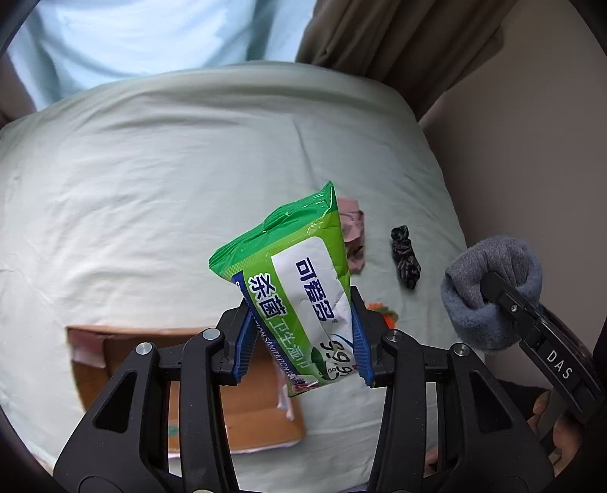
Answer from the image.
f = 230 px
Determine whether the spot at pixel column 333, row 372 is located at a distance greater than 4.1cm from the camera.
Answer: yes
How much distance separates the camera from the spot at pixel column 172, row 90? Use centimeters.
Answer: around 37.4cm
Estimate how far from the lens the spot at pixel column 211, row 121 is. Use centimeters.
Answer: around 40.7cm
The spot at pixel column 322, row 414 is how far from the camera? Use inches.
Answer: around 12.3in
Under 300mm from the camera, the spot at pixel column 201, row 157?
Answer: no
